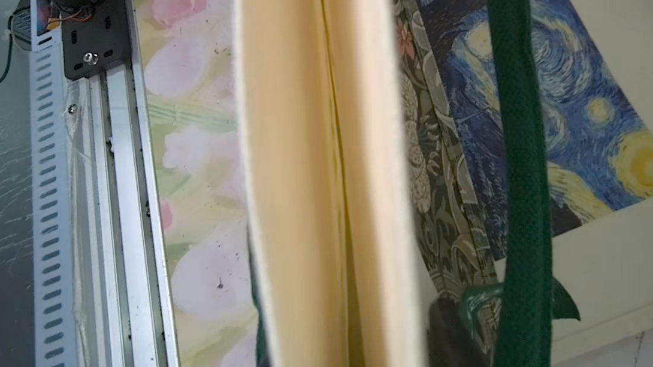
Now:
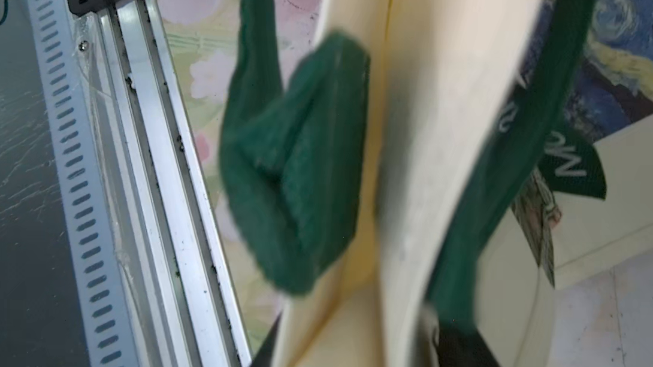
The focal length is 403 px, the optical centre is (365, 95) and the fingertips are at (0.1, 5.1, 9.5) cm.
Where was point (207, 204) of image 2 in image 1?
[164, 272]
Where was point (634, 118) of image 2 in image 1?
[559, 231]
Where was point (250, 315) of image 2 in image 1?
out of view
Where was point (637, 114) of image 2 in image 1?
[561, 226]
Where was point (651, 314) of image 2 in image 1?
out of view
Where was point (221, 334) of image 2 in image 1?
out of view
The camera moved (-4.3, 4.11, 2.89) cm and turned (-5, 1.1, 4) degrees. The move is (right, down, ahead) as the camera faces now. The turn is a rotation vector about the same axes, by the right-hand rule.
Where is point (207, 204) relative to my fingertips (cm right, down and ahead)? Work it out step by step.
In image 1: (164, 272)
Lens distortion: small, but non-square pixels can throw off triangulation
Estimated depth ≈ 32.8 cm
Right of the camera ≈ -12.9 cm
Down from the camera ≈ 8.3 cm
Offset = (right, down, depth) − fingertips = (-12.9, 8.3, 32.8) − (0.1, 5.1, 9.5) = (-13.0, 3.2, 23.3) cm
Between the fingers? no
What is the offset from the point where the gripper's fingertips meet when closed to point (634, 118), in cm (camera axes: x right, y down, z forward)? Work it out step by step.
In image 1: (559, 231)
Lens distortion: small
Corrected for the turn = (559, 231) rotated by (5, -1.1, -4) degrees = (553, 179)
Shift in x = 553 − 634 = -81 px
Pixels from centre = 553 − 365 = 188 px
Depth = (focal length × move right − pixels from centre × move ahead) ÷ shift = (403 × (-4.3) − 188 × 2.89) ÷ (-81) = (-1732.9 − 543.32) ÷ (-81) = -2276.22 ÷ (-81) = 28.1 cm
Right of the camera = (x − centre x) × depth ÷ focal length = (634 − 365) × 28.1 ÷ 403 = 18.8 cm
Down from the camera = (y − centre y) × depth ÷ focal length = (118 − 95) × 28.1 ÷ 403 = 1.6 cm
Offset = (right, down, depth) − fingertips = (18.8, 1.6, 28.1) − (0.1, 5.1, 9.5) = (18.7, -3.5, 18.6) cm
Between the fingers? no
